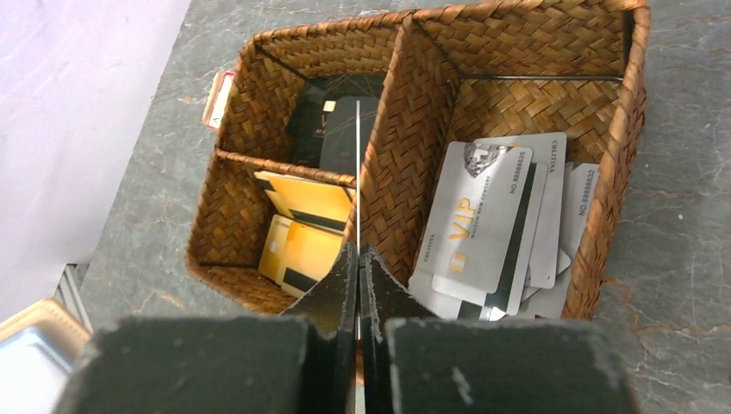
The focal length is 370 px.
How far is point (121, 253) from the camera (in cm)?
53.8
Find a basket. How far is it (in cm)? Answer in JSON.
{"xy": [506, 68], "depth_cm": 23.0}
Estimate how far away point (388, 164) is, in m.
0.208
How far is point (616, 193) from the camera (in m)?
0.160
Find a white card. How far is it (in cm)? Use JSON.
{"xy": [468, 232], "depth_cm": 22.4}
